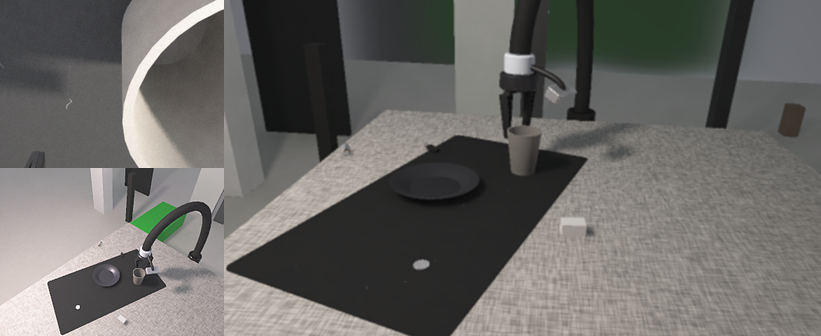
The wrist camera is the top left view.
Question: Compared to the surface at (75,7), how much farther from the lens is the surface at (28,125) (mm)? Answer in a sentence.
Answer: In this image, the surface at (28,125) is behind the surface at (75,7) by roughly 36 millimetres.

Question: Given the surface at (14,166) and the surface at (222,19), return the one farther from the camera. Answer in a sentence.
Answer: Comparing the surface at (14,166) with the surface at (222,19), the object at greater depth is the surface at (14,166).

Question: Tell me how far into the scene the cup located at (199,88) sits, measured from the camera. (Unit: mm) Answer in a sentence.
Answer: The photo places the cup located at (199,88) at a depth of 154 millimetres.

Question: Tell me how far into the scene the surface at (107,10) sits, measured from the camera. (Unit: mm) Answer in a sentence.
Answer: As far as I can tell, the surface at (107,10) is 163 millimetres from the camera.

